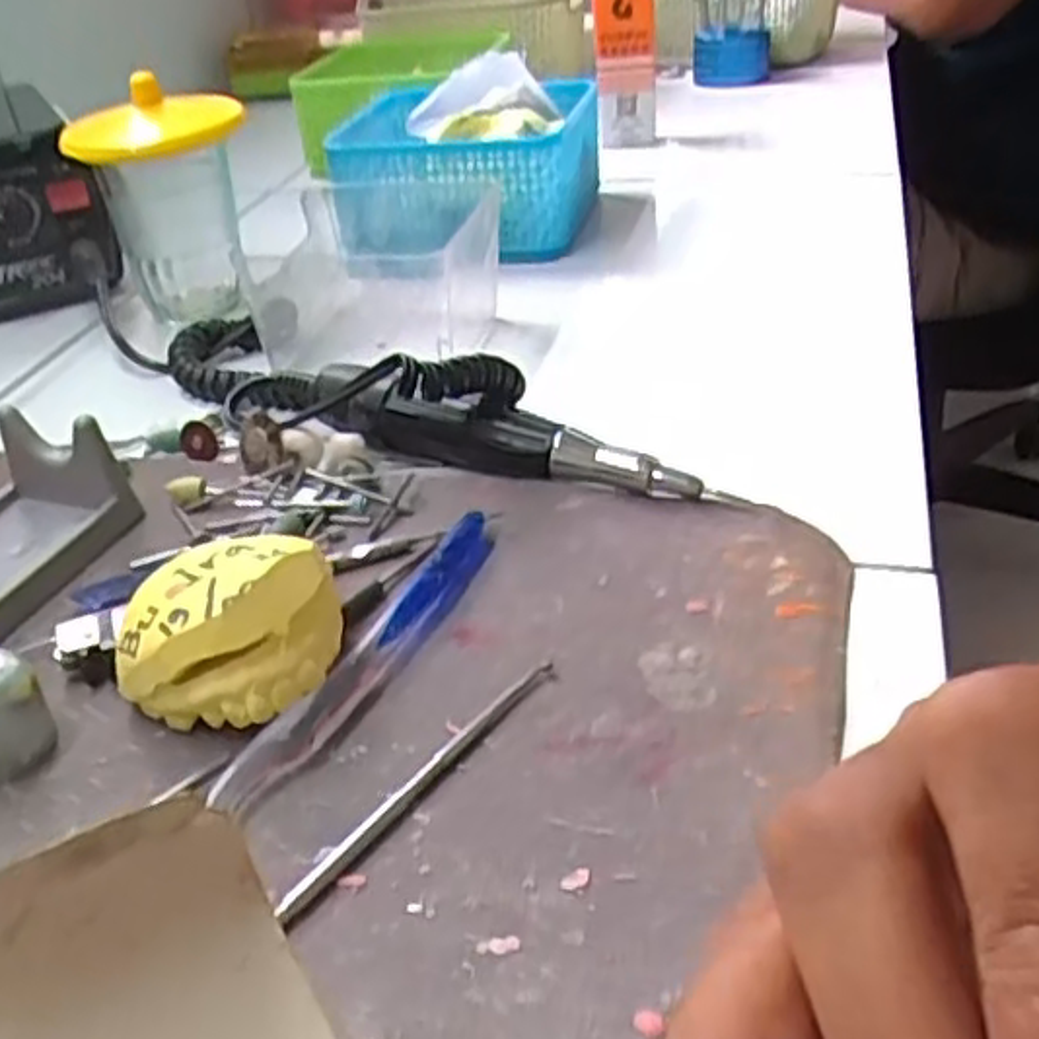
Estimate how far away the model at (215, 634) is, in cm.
31.8
